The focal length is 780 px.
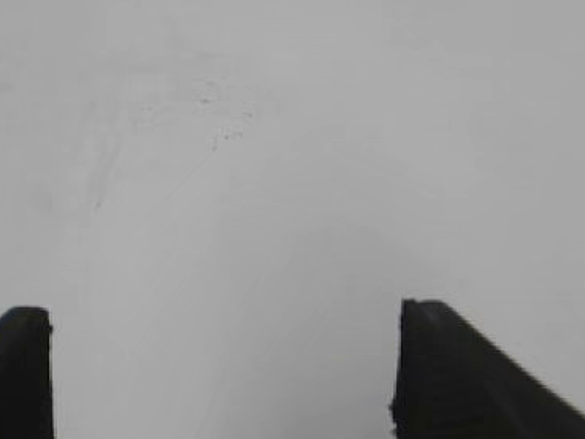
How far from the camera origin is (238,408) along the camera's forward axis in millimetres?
349

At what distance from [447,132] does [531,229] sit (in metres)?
0.074

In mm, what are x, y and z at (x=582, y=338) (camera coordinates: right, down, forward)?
(131, 54, 369)

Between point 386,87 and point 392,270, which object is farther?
point 386,87

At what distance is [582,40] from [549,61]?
0.028 metres

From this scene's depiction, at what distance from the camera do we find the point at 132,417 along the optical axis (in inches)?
13.63

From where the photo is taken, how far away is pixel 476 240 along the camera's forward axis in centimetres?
40.0

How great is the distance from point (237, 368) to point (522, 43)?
269mm

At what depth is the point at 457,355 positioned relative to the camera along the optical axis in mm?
101

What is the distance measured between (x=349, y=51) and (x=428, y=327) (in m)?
0.390

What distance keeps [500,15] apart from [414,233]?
0.586ft

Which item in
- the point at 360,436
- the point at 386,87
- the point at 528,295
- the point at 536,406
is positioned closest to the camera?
the point at 536,406

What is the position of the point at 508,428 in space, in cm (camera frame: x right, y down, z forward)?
(2.3, 2.2, 8.6)

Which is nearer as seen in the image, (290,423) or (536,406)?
(536,406)

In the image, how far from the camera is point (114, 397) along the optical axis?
1.153 ft

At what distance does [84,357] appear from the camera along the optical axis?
0.363m

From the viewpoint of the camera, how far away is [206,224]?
407 mm

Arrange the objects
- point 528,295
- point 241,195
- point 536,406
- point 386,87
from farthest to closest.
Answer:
point 386,87 > point 241,195 > point 528,295 > point 536,406

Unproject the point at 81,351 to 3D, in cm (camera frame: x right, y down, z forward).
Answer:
(-10.0, 6.3, 36.5)

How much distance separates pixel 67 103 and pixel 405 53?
207 millimetres

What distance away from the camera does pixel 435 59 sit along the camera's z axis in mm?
475

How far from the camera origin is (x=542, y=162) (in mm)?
429

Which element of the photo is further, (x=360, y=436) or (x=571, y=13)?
(x=571, y=13)
